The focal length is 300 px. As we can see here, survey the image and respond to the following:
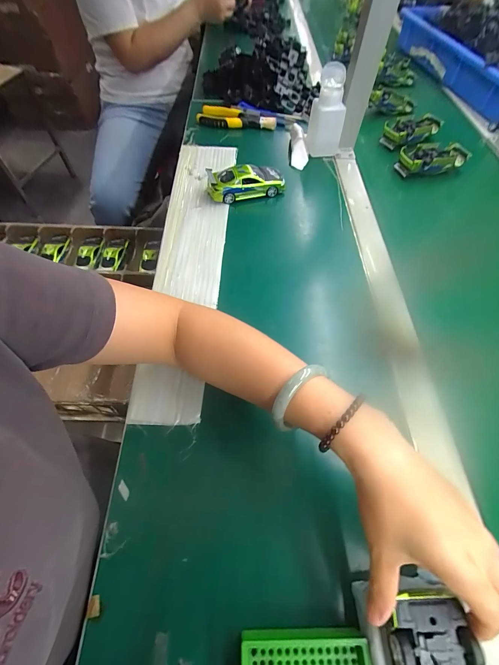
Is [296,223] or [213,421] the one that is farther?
[296,223]

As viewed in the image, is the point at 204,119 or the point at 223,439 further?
the point at 204,119

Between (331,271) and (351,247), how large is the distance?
5.2 centimetres

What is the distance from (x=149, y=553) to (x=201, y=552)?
45mm

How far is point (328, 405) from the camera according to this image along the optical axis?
221 millimetres

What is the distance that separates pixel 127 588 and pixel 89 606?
0.094ft

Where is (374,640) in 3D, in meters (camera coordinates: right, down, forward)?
(0.088, 0.218, 0.210)

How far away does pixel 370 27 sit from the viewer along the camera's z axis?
0.437 metres

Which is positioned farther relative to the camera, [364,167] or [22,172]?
[22,172]

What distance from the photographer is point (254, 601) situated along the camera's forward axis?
236mm

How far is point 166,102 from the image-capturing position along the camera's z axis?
0.993 metres

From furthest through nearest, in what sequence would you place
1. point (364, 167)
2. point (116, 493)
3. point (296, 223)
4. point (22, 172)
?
point (22, 172) > point (364, 167) > point (296, 223) > point (116, 493)

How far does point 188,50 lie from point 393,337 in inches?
54.18

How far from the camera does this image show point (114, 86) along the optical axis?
3.199 feet

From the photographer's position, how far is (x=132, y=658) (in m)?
0.223

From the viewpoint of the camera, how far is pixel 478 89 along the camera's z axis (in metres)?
0.659

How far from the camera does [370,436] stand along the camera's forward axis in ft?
0.680

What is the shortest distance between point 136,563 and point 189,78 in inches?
54.62

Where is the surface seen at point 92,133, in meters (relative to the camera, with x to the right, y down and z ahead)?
(-1.114, -1.410, 2.101)

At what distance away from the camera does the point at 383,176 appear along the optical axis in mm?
594

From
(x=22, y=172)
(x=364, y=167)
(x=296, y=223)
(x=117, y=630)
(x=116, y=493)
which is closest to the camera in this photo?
(x=117, y=630)

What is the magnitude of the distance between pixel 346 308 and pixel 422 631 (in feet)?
1.430

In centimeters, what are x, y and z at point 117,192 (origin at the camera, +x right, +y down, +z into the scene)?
(-42.3, -45.1, 95.2)
